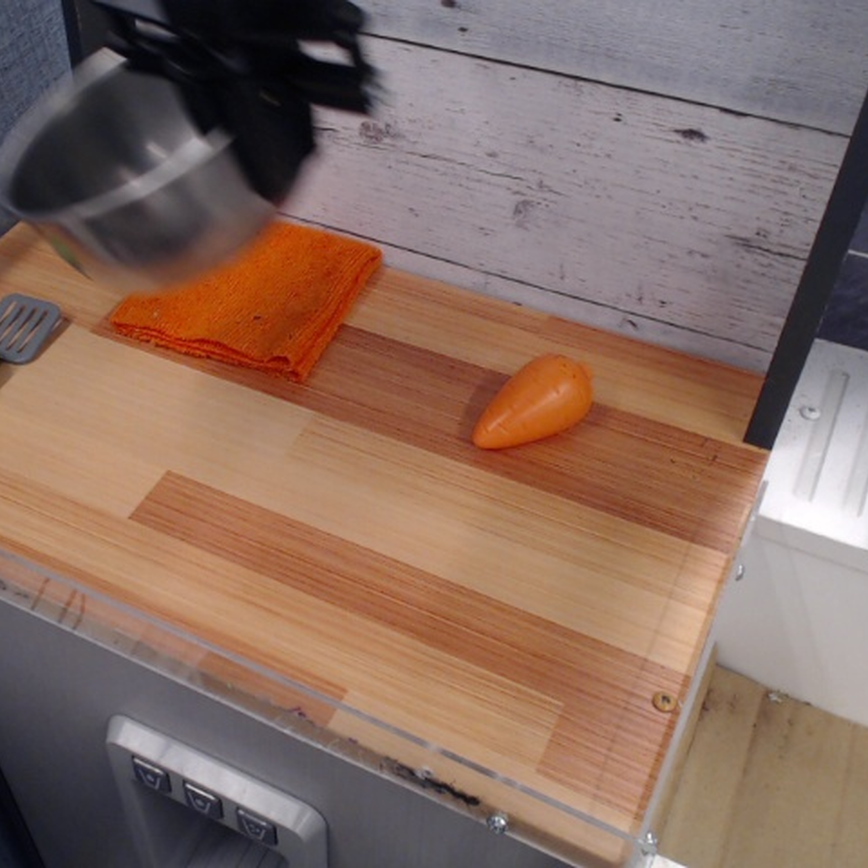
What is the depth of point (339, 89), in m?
0.329
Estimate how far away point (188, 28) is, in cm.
33.3
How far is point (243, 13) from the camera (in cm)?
32.6
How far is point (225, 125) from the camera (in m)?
0.366
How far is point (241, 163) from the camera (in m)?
0.380
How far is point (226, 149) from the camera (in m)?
0.372
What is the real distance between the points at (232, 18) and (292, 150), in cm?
5.9
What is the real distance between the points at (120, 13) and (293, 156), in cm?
7.3
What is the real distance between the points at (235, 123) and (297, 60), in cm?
3.9
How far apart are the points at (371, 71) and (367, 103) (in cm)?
0.9
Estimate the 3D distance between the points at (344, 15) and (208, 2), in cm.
4.0
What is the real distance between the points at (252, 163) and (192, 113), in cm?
3.0
